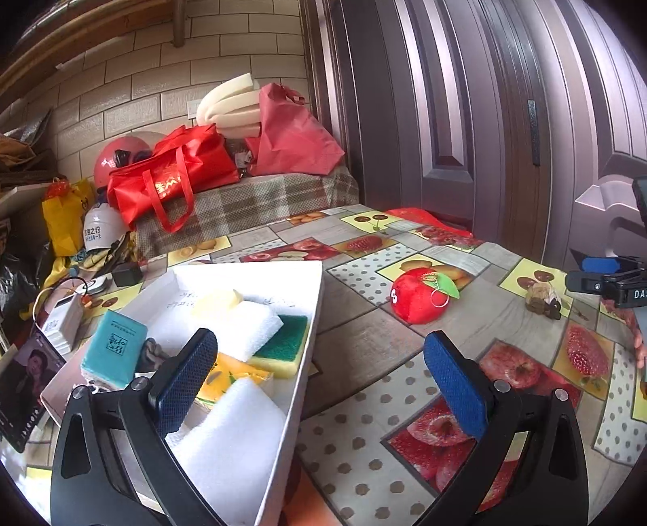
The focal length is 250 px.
<question>How far apart, point to point, are the surface at (202, 136) and the surface at (356, 410) (inches)? Reply in plain English.</question>
<answer>Estimated: 29.4 in.</answer>
<question>Looking at this photo, what's the depth of the surface at (356, 410) (inches)? Reply in plain English.</question>
<answer>Somewhere near 6.5 in.</answer>
<question>Please report the distance between the lens and the surface at (269, 177). In inches, please. Reply in plain English.</question>
<answer>Roughly 28.6 in.</answer>
<question>Could you estimate how far the surface at (373, 224) is from the camera (inches)? Reply in plain English.</question>
<answer>Roughly 22.1 in.</answer>
<question>Estimate how far the surface at (280, 258) lies from the surface at (485, 203) in the physical scene. In inches, please. Reply in plain English.</question>
<answer>Roughly 23.1 in in a straight line.</answer>
<question>Tell me which of the surface at (485, 203) and the surface at (280, 258) is more distant from the lens. Reply in plain English.</question>
<answer>The surface at (485, 203) is further.</answer>
